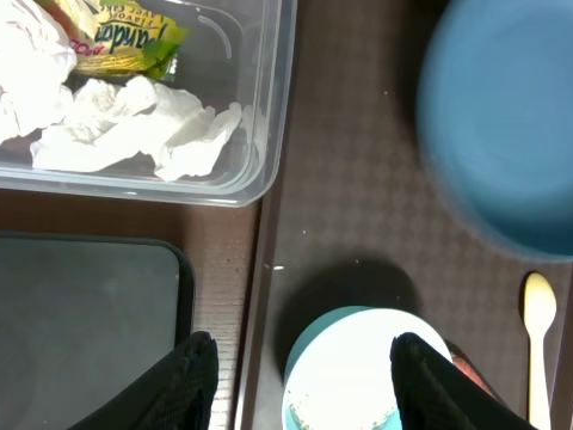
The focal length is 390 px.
### If a crop mistakenly cut the pale yellow spoon at <540, 302> out of the photo, which half was kept, left or right?
Left.

### Swinging the camera right or left: which one points it more away from the pale yellow spoon at <540, 302>?
Left.

